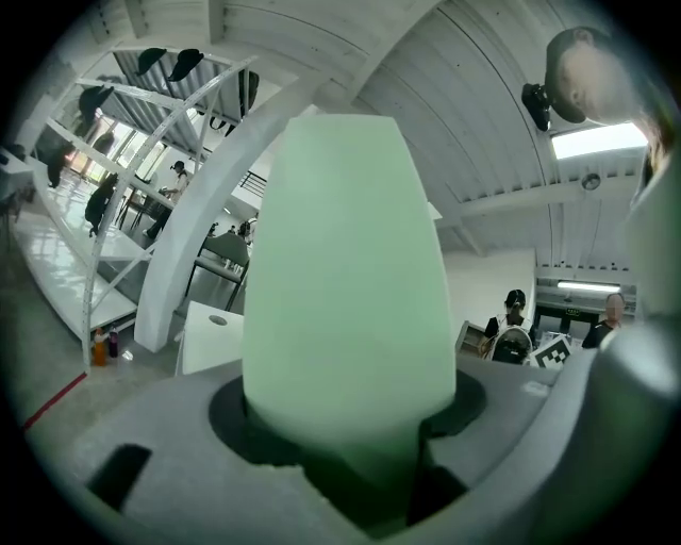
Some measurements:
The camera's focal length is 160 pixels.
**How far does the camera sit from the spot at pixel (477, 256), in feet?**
About 8.6 ft from the camera.

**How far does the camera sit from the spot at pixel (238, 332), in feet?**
About 1.4 ft from the camera.

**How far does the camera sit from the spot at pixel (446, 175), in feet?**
About 5.5 ft from the camera.

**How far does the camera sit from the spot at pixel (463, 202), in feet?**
About 6.2 ft from the camera.

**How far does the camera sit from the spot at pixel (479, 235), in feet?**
About 7.6 ft from the camera.

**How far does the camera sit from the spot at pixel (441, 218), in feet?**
About 7.1 ft from the camera.

